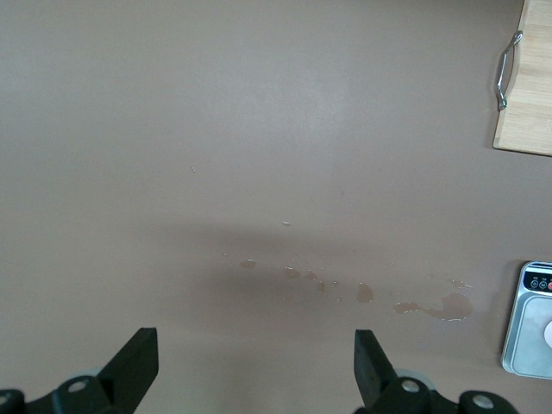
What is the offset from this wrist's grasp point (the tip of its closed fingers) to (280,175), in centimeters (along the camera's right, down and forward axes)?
(1.4, -12.1, 39.4)

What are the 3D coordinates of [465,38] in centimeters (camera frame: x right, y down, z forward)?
(29.4, -27.1, 52.1)

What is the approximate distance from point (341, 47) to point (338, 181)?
213mm

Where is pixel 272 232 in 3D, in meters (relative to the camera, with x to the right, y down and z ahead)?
(-0.011, 0.037, 0.573)

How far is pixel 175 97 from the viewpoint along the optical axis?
542 mm

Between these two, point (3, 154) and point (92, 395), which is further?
point (3, 154)

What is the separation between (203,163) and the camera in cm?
55.7

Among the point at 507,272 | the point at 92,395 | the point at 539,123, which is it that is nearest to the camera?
the point at 92,395

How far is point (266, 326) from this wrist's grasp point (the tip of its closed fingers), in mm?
457

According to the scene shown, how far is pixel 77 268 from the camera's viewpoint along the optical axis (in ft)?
1.932

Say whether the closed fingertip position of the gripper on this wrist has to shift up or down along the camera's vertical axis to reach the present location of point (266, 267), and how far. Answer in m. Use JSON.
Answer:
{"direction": "down", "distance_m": 0.037}

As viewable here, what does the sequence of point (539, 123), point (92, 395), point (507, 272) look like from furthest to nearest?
point (507, 272), point (539, 123), point (92, 395)

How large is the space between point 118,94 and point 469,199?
608mm

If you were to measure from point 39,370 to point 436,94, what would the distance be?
0.856 metres

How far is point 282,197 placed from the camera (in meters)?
0.563

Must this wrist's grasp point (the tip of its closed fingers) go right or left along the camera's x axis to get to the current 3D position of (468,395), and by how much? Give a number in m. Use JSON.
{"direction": "right", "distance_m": 0.067}

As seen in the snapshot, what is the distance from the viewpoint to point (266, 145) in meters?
0.551

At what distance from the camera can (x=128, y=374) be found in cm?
12.2

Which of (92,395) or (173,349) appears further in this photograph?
(173,349)

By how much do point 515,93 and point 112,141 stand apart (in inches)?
25.86

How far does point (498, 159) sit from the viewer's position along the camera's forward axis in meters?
0.547

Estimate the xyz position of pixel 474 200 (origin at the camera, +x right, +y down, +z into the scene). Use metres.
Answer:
(0.330, -0.017, 0.558)

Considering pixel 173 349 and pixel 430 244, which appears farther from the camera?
pixel 173 349

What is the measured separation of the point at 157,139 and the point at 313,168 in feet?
0.865

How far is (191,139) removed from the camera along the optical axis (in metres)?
0.552

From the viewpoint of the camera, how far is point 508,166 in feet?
1.799

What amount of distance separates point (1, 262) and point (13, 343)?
15.4cm
